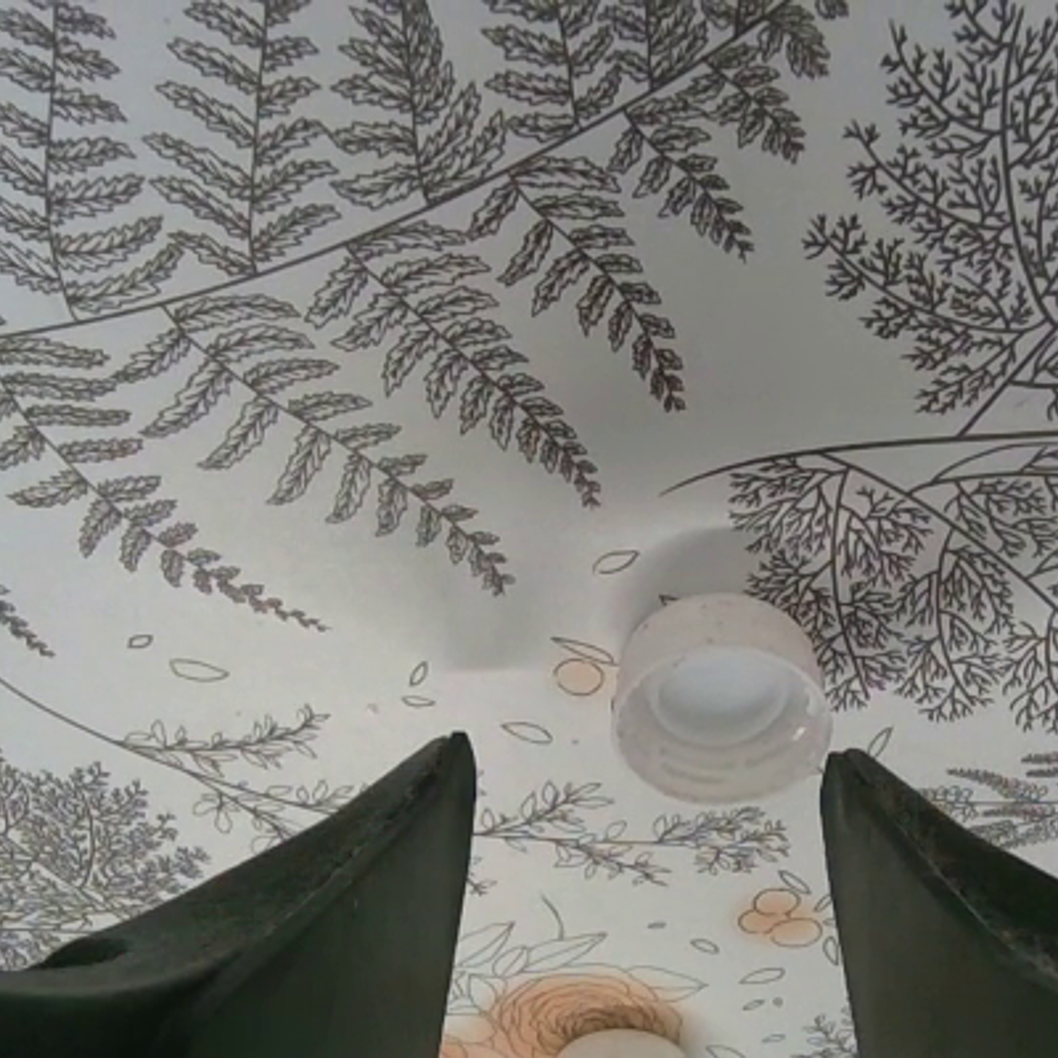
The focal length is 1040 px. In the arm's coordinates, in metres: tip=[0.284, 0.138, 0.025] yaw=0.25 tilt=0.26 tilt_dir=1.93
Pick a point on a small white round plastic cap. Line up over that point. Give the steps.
Small white round plastic cap: pixel (720, 712)
Going straight down, the gripper lands at: (647, 747)
Gap right in the image ~ 0.011 m
Gap up in the image ~ 0.003 m
Image right, in the arm's axes = (cos(yaw), sin(yaw)) = (cos(0.25), sin(0.25)) = (0.969, 0.247)
Image up, in the arm's axes = (-sin(yaw), cos(yaw)) = (-0.247, 0.969)
Move = gap right * image right + gap up * image up = 0.011 * (0.969, 0.247) + 0.003 * (-0.247, 0.969) = (0.010, 0.006) m
New position = tip + move = (0.284, 0.138) + (0.010, 0.006) = (0.294, 0.144) m
Distance to move = sqrt(0.010**2 + 0.006**2) = 0.012 m
Already lined up (within 0.02 m)? 0.012 < 0.02, so yes
